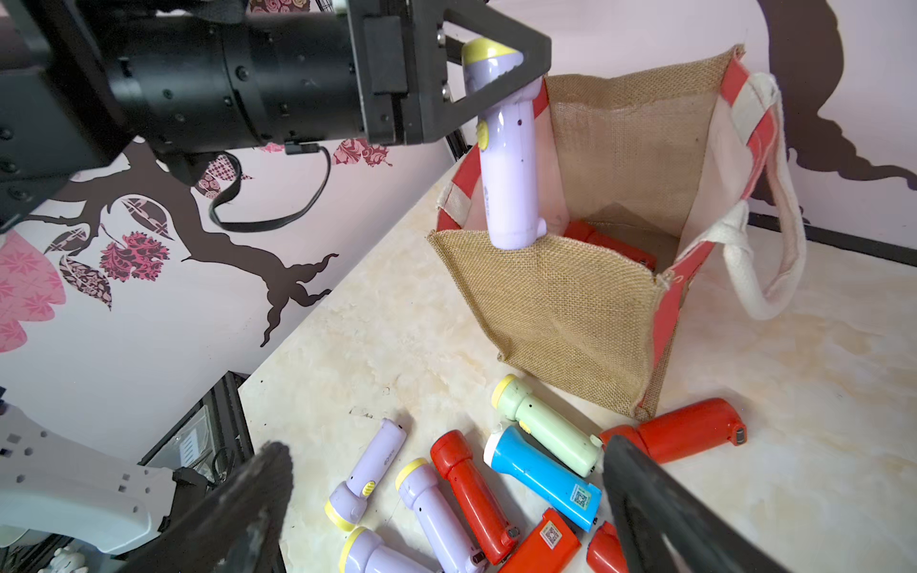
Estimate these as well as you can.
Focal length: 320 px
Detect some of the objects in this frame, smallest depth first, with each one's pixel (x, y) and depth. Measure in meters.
red flashlight: [692, 429], 0.300 m
blue flashlight: [506, 451], 0.346 m
red flashlight: [451, 455], 0.370 m
light green flashlight: [512, 397], 0.375 m
burlap tote bag: [641, 175], 0.377 m

